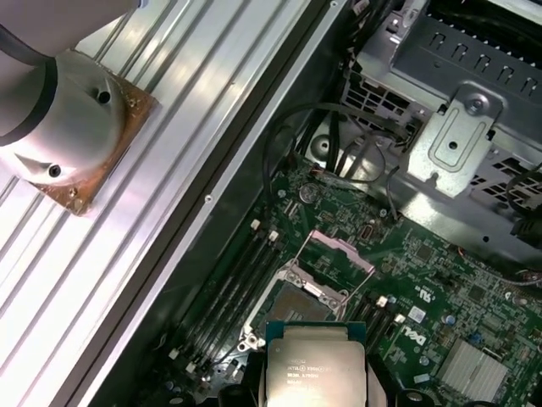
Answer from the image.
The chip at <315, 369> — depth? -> roughly 14.6 centimeters
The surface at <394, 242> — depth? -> roughly 32.3 centimeters
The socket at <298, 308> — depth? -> roughly 32.0 centimeters
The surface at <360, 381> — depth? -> roughly 14.3 centimeters
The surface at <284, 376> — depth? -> roughly 14.8 centimeters
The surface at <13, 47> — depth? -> roughly 20.8 centimeters
